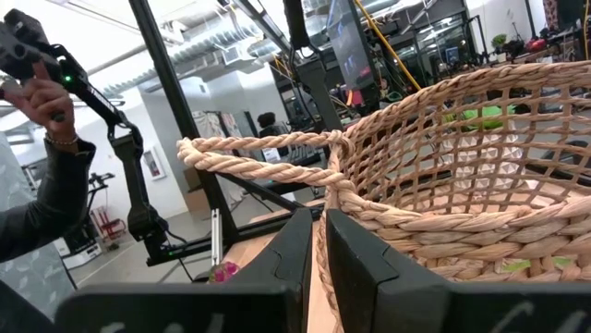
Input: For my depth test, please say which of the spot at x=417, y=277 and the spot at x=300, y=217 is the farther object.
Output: The spot at x=300, y=217 is further away.
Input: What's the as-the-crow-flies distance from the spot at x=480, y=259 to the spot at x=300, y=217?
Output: Just about 98 millimetres.
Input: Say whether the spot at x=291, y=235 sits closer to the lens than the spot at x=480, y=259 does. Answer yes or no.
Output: Yes
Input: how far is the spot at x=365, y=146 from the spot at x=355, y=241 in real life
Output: Roughly 273 millimetres.
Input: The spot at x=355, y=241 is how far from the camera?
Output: Roughly 79 millimetres from the viewpoint.
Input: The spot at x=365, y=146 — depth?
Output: The depth is 340 millimetres.
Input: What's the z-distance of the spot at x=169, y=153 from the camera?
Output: The depth is 5551 millimetres.
